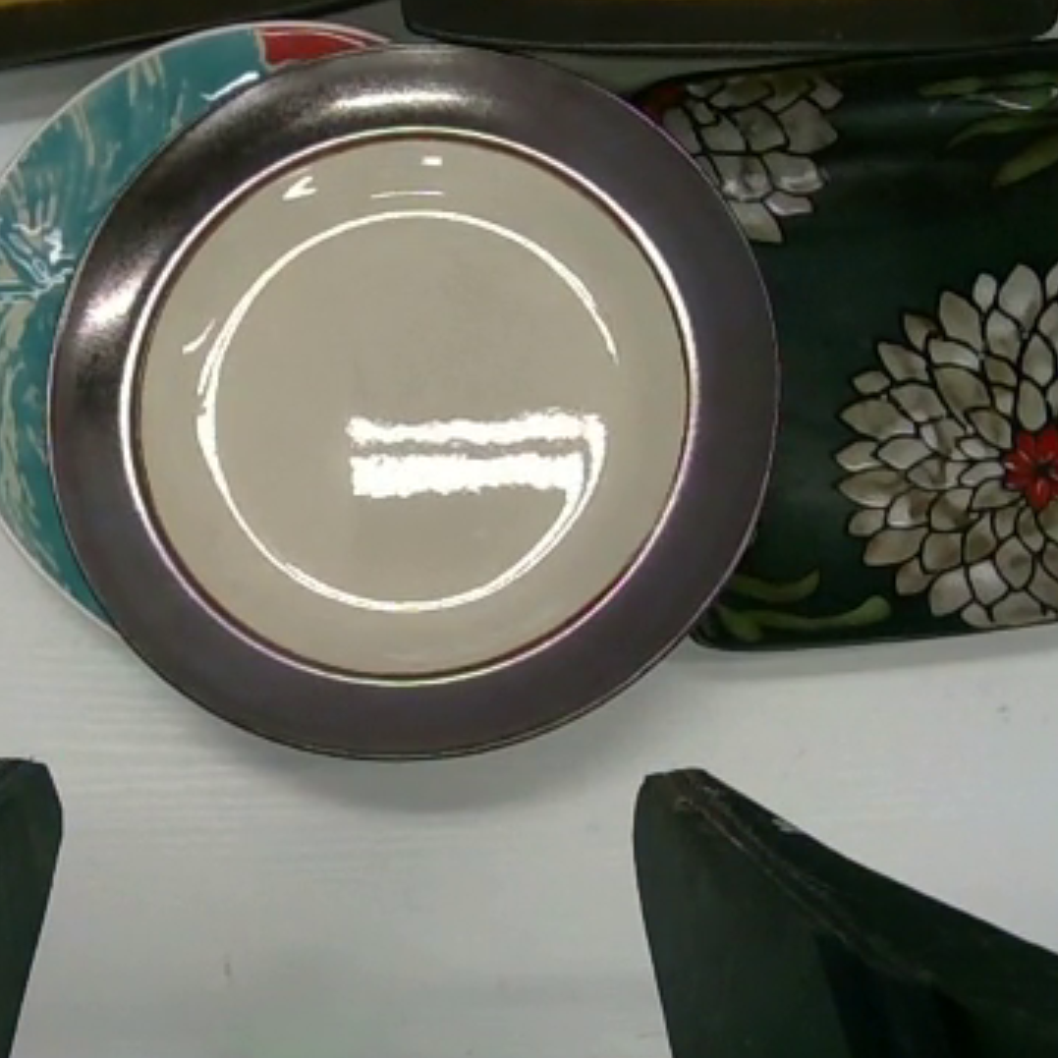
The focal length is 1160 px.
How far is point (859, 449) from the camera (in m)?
0.388
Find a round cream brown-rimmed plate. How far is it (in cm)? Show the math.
Location: (411, 408)
Endpoints: (51, 402), (773, 402)
Apparent span = 773 − 51 = 722 px
Actual span ≈ 21.7 cm
Depth = focal length × actual span / apparent span = 1160 × 21.7 / 722 = 34.9 cm
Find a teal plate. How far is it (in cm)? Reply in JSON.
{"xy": [45, 210], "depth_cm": 37.4}
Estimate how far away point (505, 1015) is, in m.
0.396
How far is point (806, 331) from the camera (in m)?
0.387
